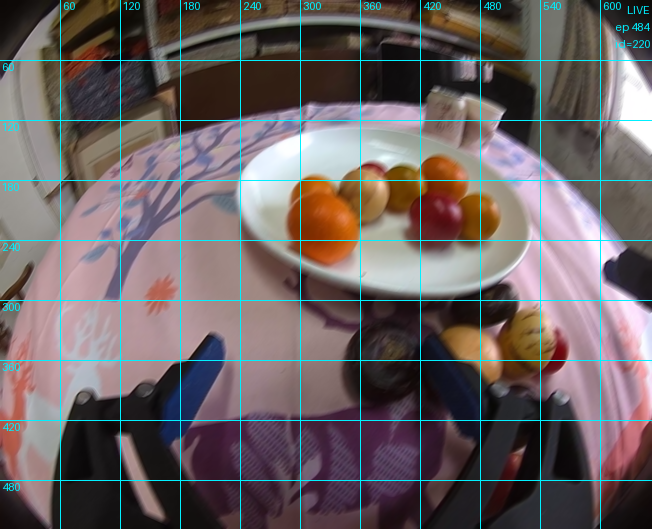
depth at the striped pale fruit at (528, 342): 95 millimetres.
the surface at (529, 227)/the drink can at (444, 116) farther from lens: The drink can at (444, 116).
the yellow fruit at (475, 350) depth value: 99 millimetres.
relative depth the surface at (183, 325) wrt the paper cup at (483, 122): -130 millimetres.
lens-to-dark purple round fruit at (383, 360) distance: 107 millimetres.
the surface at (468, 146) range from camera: 321 millimetres.
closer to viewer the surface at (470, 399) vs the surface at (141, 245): The surface at (470, 399).
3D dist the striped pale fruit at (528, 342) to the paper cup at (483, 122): 346 millimetres.
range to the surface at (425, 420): 104 millimetres.
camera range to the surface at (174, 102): 734 millimetres.
